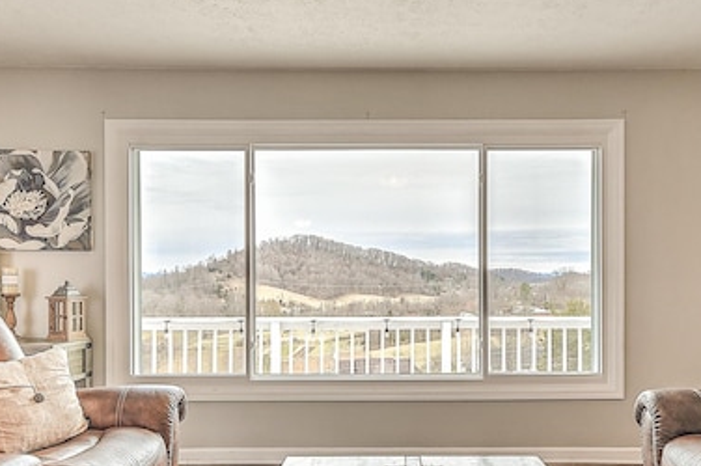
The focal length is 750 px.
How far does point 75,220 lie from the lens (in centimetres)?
496

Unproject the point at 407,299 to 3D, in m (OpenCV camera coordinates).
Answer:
(0.39, 0.45, 4.98)

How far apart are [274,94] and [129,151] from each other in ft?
3.35

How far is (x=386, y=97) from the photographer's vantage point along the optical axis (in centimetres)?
495

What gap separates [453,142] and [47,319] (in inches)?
114

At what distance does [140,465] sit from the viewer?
3077mm

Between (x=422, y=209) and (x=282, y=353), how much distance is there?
1.35 m

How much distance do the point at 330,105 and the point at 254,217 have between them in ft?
2.92

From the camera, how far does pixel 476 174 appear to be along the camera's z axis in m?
4.95

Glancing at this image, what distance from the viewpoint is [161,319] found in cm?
505

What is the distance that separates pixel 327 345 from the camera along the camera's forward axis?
504cm

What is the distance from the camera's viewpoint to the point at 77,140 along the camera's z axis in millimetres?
5021

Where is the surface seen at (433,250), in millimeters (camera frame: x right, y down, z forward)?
(561, 122, 4979)

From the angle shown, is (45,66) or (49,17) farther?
(45,66)

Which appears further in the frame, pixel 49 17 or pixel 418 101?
pixel 418 101

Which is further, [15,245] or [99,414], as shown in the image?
[15,245]

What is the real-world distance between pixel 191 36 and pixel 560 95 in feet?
7.71

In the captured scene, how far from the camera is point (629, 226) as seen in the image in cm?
482

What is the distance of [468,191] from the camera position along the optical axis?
196 inches

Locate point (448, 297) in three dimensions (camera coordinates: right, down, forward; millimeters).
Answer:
(660, 434, 4956)

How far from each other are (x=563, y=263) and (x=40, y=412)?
3303mm
